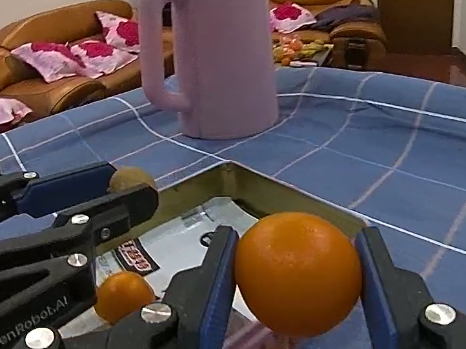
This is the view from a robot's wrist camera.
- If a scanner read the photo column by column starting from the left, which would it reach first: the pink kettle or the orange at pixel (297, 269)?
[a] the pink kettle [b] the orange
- a
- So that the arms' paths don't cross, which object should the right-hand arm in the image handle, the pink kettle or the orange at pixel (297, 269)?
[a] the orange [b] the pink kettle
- a
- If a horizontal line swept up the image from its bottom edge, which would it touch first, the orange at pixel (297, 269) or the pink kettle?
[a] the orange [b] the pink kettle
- a
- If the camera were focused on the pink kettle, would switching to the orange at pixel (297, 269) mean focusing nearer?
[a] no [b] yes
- b
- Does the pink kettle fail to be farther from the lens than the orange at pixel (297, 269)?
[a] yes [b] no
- b
